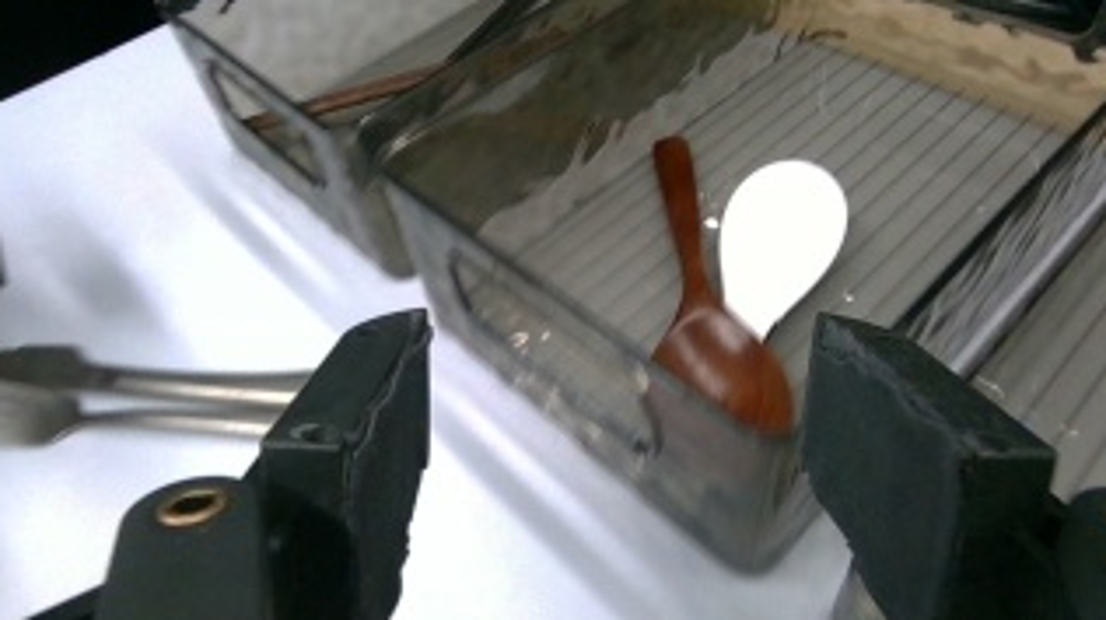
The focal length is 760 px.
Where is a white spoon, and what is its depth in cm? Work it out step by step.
Location: (785, 204)
Opposite edges: (731, 192), (818, 279)
Size in the image = √((818 − 731)² + (279 − 192)²) = 123 px
Actual size ≈ 4.5 cm
Distance = focal length × actual size ÷ size in the image = 760 × 4.5 ÷ 123 = 27.8 cm
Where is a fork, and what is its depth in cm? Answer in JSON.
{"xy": [19, 415], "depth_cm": 28.4}
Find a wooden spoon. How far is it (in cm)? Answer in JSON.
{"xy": [715, 352], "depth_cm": 22.9}
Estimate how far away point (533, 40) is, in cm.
28.1
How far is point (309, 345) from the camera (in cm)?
29.3
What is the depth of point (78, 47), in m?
0.57
